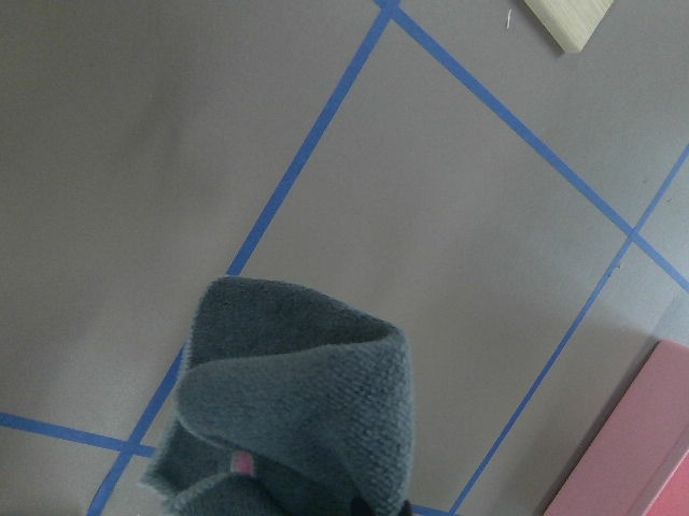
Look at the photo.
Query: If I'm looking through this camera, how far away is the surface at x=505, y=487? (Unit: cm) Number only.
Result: 62.7
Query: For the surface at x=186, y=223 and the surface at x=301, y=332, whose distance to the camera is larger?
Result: surface at x=186, y=223
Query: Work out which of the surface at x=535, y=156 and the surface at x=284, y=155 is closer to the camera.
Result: surface at x=284, y=155
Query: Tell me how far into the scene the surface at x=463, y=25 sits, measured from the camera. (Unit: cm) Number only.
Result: 39.7
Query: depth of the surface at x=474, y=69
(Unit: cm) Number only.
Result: 41.4
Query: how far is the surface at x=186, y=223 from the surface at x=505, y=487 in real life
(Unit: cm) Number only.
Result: 51.8
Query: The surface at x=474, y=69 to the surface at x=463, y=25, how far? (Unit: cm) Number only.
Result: 3.6
